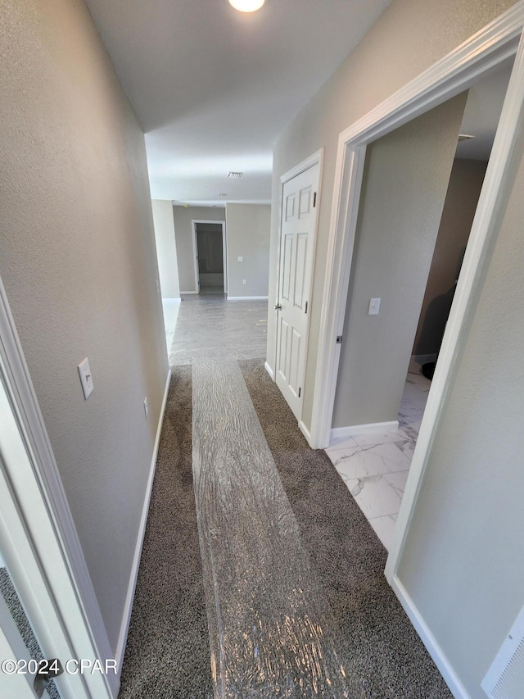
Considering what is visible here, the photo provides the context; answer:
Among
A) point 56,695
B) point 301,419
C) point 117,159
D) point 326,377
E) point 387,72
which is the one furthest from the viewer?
point 301,419

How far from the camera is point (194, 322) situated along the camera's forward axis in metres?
5.59

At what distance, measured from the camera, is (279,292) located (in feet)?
9.27

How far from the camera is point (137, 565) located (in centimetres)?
137

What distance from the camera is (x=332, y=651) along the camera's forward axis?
1108mm

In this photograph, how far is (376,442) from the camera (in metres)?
2.30

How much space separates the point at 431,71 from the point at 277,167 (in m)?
1.94

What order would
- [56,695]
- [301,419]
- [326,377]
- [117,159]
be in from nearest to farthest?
[56,695], [117,159], [326,377], [301,419]

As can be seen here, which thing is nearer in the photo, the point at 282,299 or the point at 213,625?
the point at 213,625

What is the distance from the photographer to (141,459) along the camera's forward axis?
167 cm

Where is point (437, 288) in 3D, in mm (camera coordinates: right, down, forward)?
(2248, -776, 3625)

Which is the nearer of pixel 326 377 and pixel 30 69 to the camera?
pixel 30 69

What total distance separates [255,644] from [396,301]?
2015mm

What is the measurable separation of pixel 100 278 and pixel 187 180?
404 cm

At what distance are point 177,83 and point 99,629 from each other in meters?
2.58

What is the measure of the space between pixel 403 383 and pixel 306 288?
3.64ft

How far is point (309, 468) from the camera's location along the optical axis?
201 cm

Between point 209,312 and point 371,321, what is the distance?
4.75 meters

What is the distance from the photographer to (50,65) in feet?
2.68

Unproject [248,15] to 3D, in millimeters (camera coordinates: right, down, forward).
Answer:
(-55, -1366, 1161)

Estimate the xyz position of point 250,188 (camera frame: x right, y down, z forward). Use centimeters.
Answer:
(-20, -288, 508)

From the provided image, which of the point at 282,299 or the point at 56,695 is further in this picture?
the point at 282,299

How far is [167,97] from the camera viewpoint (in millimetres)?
1845
